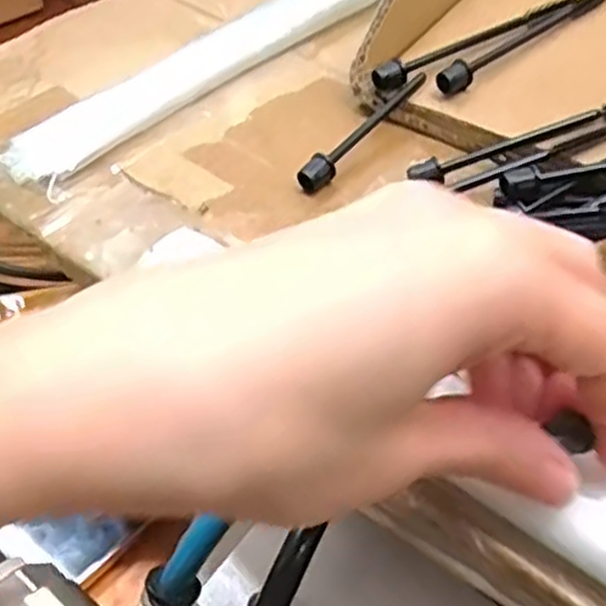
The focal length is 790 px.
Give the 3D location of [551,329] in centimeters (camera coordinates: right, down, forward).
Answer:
(4.7, 0.5, 14.8)

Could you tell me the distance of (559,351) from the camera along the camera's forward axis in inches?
5.98

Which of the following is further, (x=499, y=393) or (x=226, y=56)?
(x=226, y=56)

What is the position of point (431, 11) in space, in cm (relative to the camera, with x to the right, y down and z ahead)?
(5.7, -12.9, 34.4)

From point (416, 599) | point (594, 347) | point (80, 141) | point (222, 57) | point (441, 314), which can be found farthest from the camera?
point (222, 57)

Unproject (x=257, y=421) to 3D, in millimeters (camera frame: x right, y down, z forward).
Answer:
(-7, 19, 125)

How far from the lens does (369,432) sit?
0.443ft

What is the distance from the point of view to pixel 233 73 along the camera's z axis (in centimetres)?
34.3

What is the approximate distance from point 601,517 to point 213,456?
0.336 feet

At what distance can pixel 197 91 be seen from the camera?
1.090 feet

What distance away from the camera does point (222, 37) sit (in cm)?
35.2

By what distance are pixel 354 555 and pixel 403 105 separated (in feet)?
0.563

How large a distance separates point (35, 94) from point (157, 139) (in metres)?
0.069

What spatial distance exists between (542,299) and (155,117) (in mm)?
219

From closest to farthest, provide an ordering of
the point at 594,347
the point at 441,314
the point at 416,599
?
the point at 441,314
the point at 594,347
the point at 416,599

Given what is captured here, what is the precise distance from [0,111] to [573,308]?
27.5 centimetres

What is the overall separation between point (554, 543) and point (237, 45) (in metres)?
0.256

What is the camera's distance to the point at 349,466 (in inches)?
5.42

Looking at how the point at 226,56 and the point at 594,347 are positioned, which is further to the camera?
the point at 226,56

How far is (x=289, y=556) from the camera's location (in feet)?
0.661

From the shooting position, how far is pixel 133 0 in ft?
1.359

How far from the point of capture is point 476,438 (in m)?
0.164

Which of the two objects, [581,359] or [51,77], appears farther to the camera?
[51,77]
